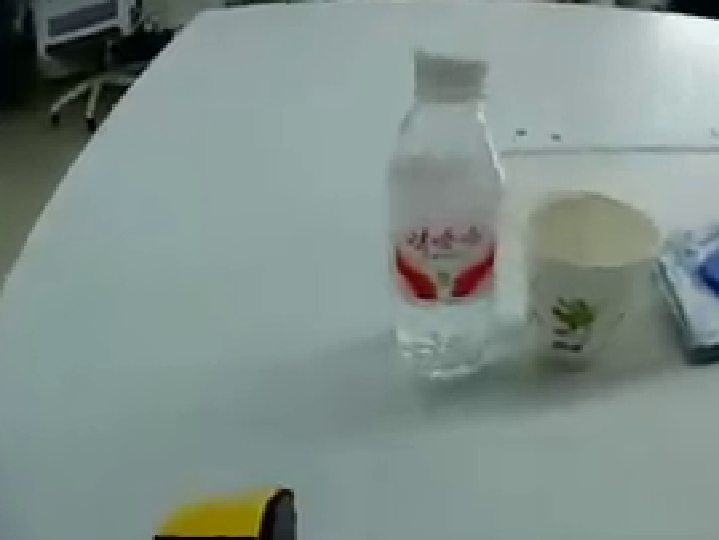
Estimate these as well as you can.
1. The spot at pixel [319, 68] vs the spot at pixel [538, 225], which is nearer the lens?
the spot at pixel [538, 225]
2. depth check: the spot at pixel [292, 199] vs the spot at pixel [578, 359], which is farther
the spot at pixel [292, 199]
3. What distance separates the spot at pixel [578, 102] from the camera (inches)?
22.7 inches
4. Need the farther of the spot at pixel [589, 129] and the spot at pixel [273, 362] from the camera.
the spot at pixel [589, 129]
